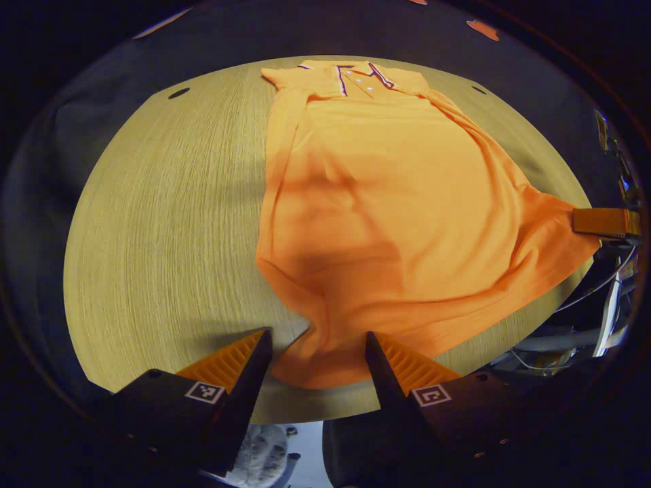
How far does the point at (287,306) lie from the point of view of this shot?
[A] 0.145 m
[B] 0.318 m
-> [A]
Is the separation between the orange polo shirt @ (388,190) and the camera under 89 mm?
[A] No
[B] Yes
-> [A]
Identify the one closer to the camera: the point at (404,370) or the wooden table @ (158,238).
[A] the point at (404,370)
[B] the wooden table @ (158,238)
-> [A]
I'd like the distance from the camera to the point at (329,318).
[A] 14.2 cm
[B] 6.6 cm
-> [A]
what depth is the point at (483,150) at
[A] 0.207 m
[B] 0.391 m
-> [A]
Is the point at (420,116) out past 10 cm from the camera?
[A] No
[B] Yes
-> [B]
